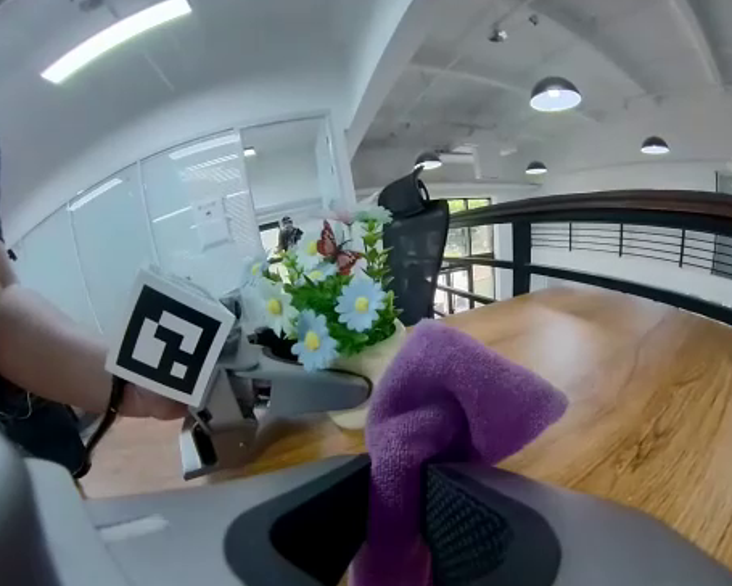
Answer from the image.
Point to the plant. x=328, y=305
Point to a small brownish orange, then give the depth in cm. Not visible
Find the cloth. Give the pixel, then the depth in cm. x=441, y=411, 9 centimetres
What's the straight distance from the point at x=340, y=139 over to the point at x=488, y=334? 282 centimetres
